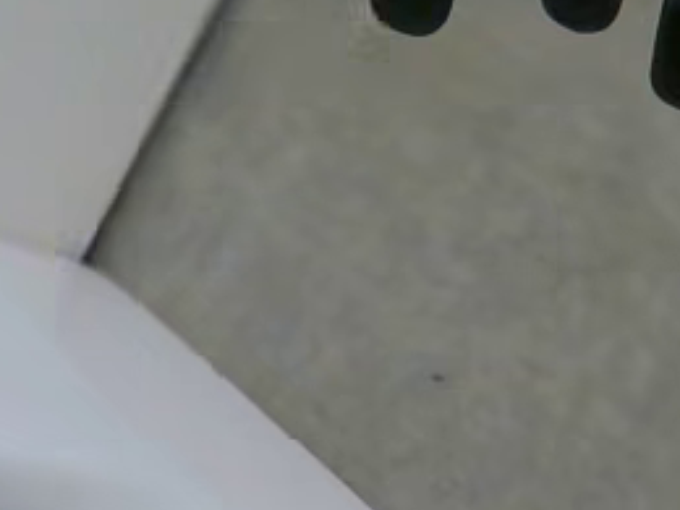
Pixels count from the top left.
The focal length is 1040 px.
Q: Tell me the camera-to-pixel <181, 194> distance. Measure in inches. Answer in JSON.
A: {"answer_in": 34.2}
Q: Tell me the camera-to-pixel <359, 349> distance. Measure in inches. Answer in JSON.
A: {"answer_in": 28.6}
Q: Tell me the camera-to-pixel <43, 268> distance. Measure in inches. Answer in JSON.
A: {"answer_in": 32.7}
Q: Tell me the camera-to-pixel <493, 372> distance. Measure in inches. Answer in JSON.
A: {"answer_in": 26.1}
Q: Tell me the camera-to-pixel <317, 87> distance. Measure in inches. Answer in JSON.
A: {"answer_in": 31.8}
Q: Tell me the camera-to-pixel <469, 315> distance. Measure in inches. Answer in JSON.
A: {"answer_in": 26.9}
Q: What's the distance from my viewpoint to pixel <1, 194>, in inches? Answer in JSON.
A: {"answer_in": 32.5}
